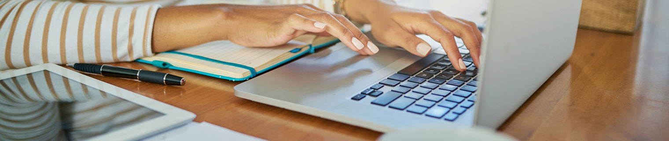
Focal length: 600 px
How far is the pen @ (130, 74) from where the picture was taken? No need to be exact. 0.62 m
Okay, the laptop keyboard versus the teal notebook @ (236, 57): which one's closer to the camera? the laptop keyboard
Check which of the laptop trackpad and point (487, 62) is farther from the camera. the laptop trackpad
